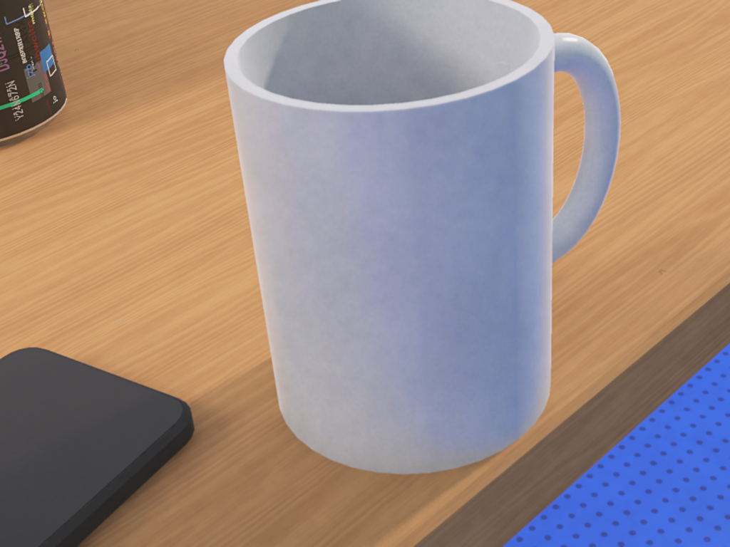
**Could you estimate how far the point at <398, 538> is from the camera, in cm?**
25.4 cm.

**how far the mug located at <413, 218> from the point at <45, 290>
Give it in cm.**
17.3 cm.

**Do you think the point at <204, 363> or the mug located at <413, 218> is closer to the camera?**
The mug located at <413, 218>.

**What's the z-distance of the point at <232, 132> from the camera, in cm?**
45.3 cm.

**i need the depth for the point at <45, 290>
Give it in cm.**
36.0 cm.

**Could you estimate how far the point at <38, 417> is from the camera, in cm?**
29.1 cm.

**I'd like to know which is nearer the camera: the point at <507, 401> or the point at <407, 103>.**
The point at <407, 103>.

